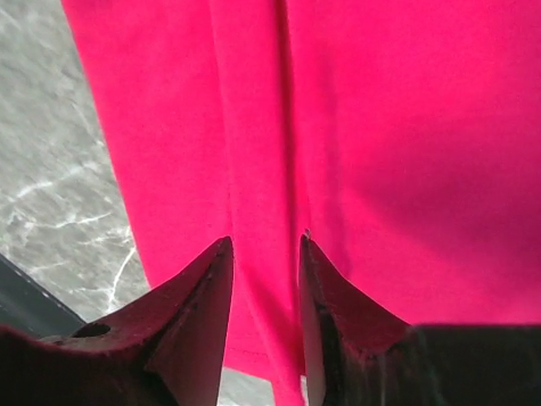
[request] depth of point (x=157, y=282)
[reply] About 0.265 m
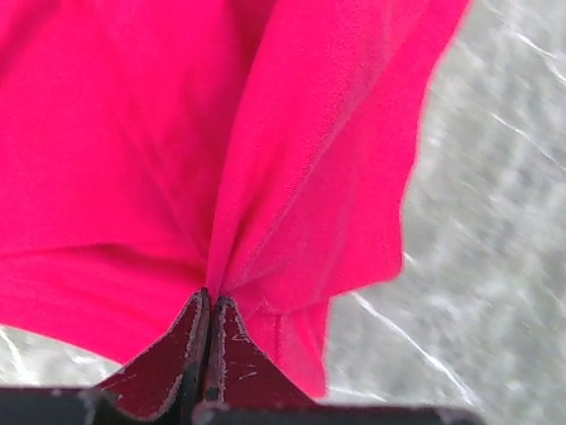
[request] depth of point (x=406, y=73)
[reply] About 0.210 m
